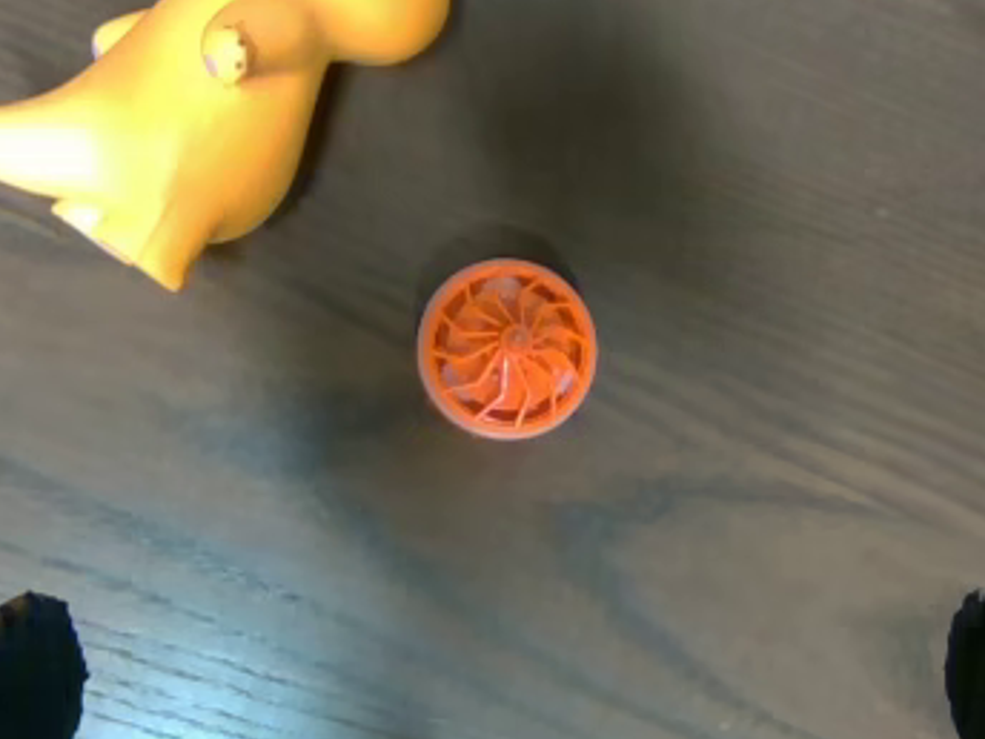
<question>What planar move lines the claw up with the yellow dinosaur toy at [158, 144], no forward motion?</question>
<answer>84 millimeters left; 11 millimeters up</answer>
<question>How distant is the orange disc at [508, 348] from the gripper fingertips?</question>
<answer>166 millimeters</answer>
<question>Robot, how far forward along the tool axis is the yellow dinosaur toy at [158, 144] from your fingertips?</question>
<answer>149 millimeters</answer>
